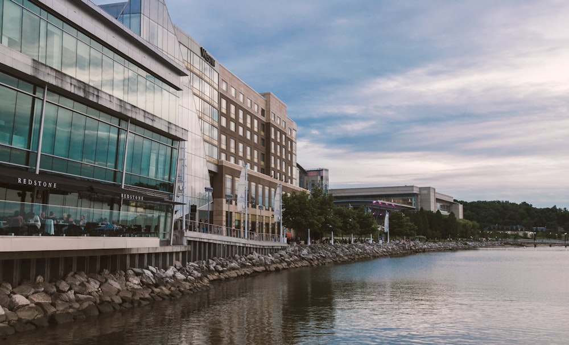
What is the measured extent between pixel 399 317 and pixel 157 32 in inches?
1593

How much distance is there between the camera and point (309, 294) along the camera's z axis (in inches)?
1645

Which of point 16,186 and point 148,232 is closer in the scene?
point 16,186

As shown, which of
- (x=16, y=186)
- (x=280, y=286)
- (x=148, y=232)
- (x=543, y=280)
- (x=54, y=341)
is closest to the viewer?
(x=54, y=341)

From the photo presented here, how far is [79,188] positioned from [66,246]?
18.2 ft

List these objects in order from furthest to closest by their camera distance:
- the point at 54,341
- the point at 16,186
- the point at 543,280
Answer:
the point at 543,280 > the point at 16,186 > the point at 54,341

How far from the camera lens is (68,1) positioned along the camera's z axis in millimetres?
36969

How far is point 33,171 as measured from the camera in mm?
32375

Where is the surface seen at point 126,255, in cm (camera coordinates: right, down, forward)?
(-1112, 583, 3791)

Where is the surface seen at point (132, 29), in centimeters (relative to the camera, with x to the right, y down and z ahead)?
(-1556, -1468, 5525)

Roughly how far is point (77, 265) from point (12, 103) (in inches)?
404

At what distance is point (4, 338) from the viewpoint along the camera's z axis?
2388 cm

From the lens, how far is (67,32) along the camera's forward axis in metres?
35.0

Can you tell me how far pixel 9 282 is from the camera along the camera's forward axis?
28.1m

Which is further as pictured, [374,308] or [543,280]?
[543,280]

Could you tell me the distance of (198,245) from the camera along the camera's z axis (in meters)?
49.6

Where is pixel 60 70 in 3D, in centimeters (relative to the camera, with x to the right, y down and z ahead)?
(-1416, -643, 3406)

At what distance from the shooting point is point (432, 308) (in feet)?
115

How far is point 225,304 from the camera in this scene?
3538 cm

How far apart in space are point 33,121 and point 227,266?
2555 centimetres

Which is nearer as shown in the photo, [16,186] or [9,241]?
[9,241]

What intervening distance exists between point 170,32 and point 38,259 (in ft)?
120

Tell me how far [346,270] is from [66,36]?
45.5 m
